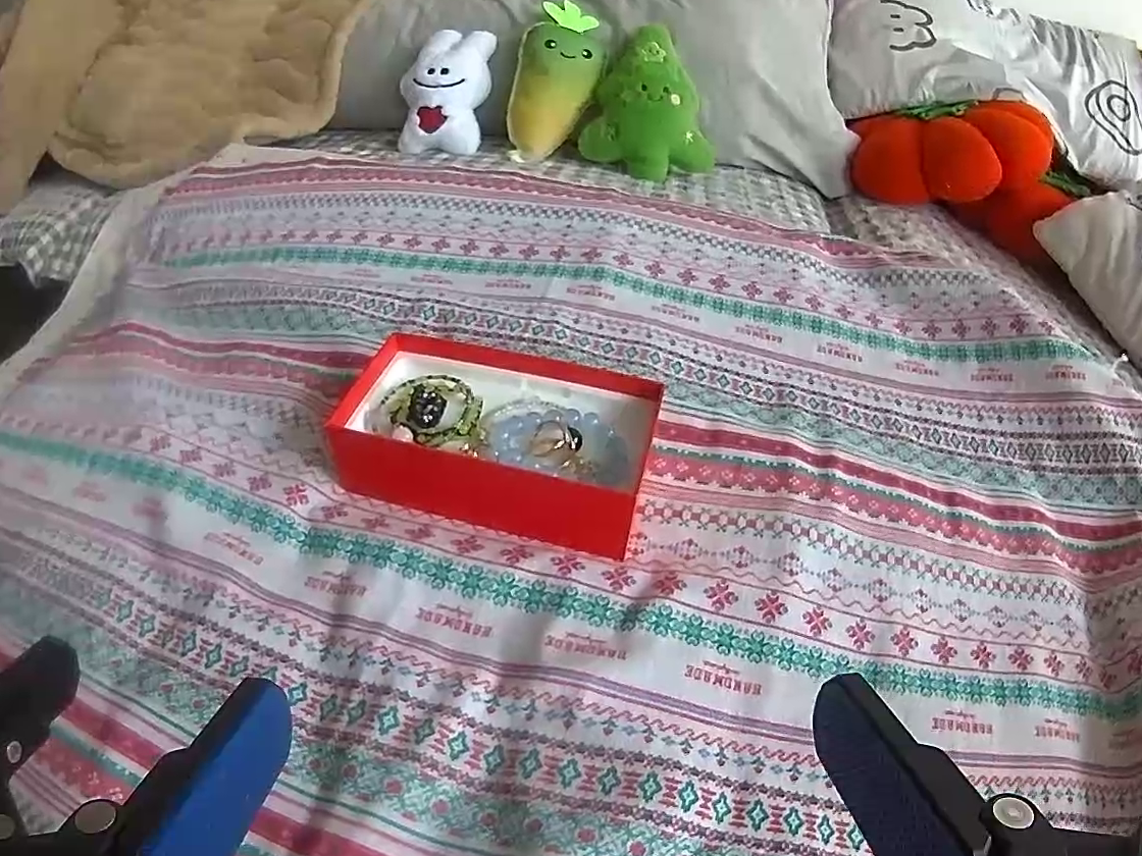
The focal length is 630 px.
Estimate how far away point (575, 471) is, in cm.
34.3
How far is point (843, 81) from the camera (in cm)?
72.9
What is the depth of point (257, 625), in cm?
30.0
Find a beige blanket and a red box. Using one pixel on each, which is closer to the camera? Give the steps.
Beige blanket: at (202, 36), depth ≈ 68.7 cm
Red box: at (570, 514), depth ≈ 33.0 cm
Comparison: 33.0 < 68.7
Closer to the camera: red box
